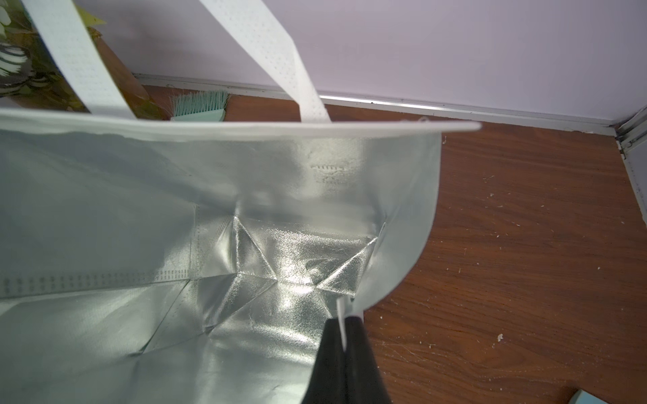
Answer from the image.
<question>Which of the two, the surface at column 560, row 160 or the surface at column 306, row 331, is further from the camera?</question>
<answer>surface at column 560, row 160</answer>
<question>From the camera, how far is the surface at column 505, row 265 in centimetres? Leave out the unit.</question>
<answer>34.4</answer>
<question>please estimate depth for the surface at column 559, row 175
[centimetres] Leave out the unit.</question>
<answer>40.5</answer>
